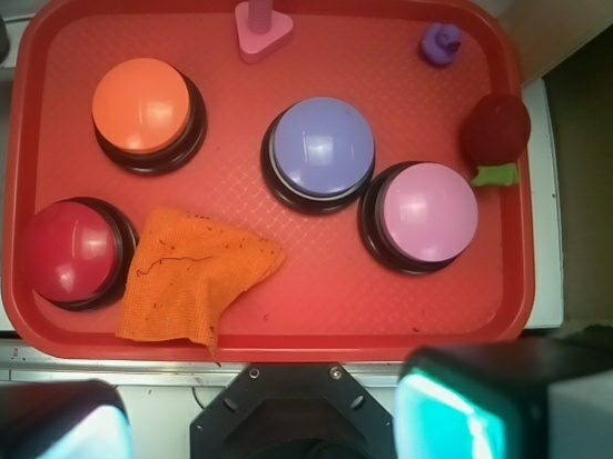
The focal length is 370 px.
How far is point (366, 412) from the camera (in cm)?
27.0
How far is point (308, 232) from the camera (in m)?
0.290
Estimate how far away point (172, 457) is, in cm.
28.0
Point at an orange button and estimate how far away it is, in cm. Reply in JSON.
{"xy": [145, 111], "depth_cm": 25.9}
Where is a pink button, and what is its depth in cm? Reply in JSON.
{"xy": [425, 213], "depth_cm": 26.0}
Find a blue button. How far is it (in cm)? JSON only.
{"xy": [320, 149], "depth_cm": 25.9}
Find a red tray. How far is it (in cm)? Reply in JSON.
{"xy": [395, 306], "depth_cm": 29.0}
